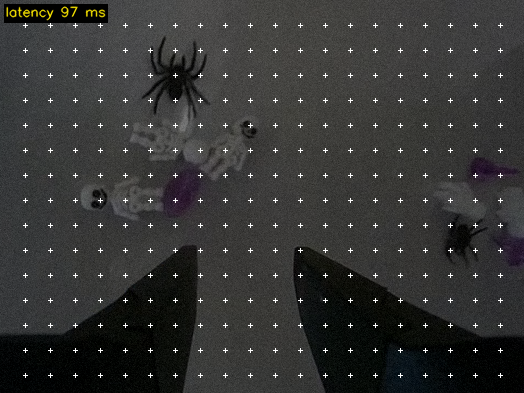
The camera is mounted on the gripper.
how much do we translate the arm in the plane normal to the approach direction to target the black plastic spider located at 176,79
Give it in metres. left by 0.028, up by 0.052
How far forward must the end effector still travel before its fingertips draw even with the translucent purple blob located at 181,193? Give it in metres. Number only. 0.062
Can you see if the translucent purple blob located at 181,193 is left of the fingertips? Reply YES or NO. YES
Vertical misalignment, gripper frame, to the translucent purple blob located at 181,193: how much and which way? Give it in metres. up by 0.001
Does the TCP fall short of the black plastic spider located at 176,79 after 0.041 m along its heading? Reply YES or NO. YES
